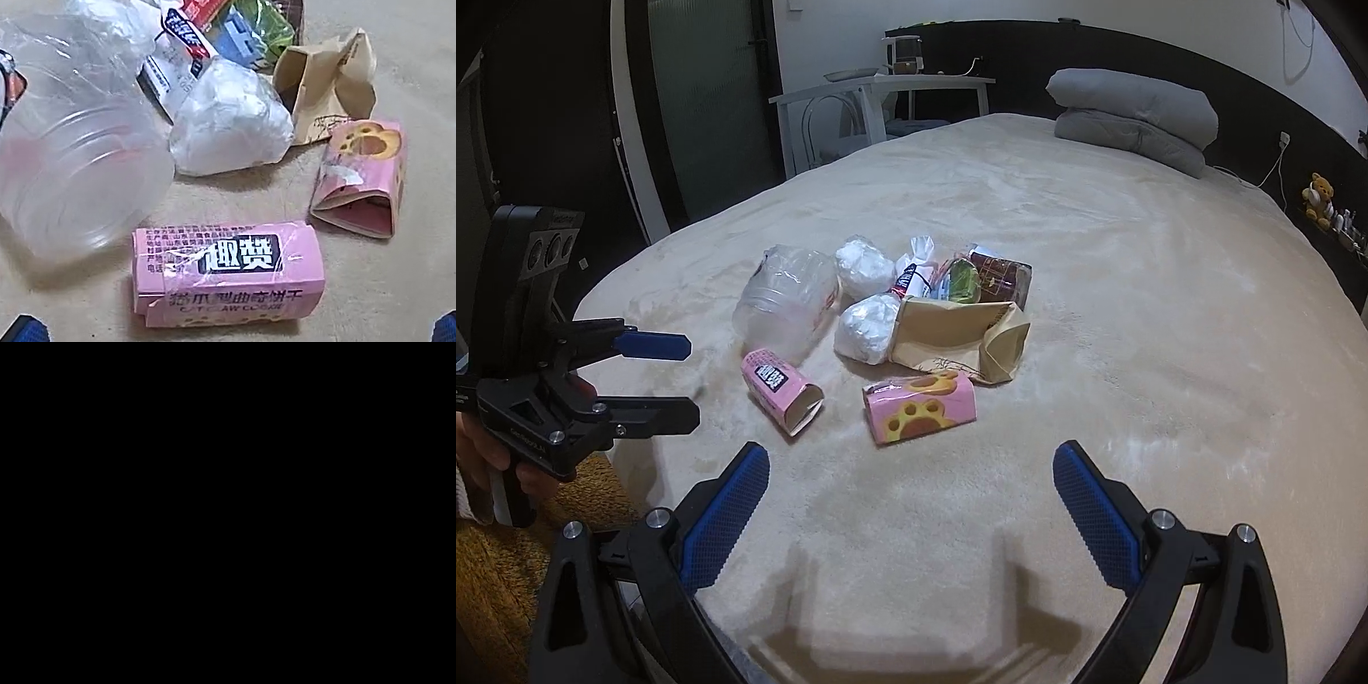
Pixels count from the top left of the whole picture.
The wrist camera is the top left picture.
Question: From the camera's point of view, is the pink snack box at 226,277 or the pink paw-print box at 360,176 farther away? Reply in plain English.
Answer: The pink paw-print box sits farther back.

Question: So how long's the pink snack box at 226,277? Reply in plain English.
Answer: About 6.5 cm.

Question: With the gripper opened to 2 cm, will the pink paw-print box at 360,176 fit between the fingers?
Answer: no

